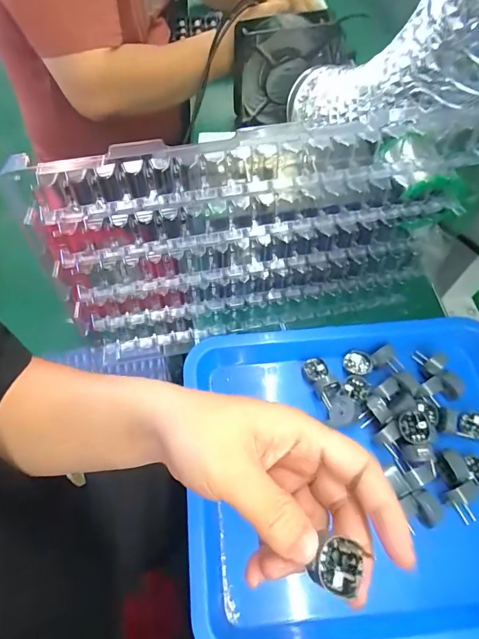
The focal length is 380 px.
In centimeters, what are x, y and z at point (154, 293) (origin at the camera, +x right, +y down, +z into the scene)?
(-8.3, -2.6, 36.8)

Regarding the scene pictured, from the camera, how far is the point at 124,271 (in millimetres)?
341

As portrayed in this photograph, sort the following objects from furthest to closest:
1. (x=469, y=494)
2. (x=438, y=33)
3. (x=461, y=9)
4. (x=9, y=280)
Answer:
1. (x=9, y=280)
2. (x=469, y=494)
3. (x=438, y=33)
4. (x=461, y=9)

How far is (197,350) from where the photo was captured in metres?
0.403

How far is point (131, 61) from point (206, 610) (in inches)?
25.86

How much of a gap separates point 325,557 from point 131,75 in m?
0.629

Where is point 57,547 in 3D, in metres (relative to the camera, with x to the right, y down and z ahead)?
(-0.161, 0.200, 0.344)

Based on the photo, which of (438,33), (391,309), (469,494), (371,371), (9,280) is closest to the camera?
(438,33)

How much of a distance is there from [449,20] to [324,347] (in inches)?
11.56

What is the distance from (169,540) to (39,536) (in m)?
0.170

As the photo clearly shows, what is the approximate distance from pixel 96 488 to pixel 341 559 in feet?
1.124

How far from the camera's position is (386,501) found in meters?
0.206

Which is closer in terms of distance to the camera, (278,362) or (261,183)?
(261,183)

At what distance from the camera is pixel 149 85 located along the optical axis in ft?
1.858

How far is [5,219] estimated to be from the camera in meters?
1.731

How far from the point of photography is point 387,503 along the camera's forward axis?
0.205 meters

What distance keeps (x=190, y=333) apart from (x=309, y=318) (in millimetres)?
135

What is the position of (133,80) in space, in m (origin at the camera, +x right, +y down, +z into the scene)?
(-0.161, -0.363, 0.551)

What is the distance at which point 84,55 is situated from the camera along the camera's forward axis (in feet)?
1.626

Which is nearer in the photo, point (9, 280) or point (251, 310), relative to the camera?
point (251, 310)

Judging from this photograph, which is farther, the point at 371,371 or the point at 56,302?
the point at 56,302

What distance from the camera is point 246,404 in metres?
0.238

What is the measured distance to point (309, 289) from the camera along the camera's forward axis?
40.3 centimetres
